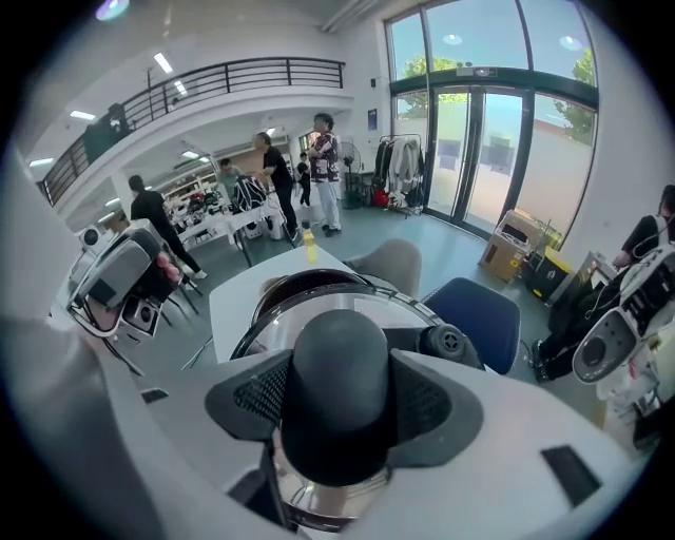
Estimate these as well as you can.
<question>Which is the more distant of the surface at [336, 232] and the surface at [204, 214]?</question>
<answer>the surface at [204, 214]</answer>
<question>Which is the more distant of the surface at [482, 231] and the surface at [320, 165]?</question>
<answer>the surface at [482, 231]</answer>
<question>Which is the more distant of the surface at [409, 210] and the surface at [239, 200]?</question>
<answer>the surface at [409, 210]</answer>
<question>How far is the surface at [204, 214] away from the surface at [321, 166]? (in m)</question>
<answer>about 4.46 metres</answer>
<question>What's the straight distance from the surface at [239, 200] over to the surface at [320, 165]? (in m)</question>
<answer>about 1.54 metres</answer>
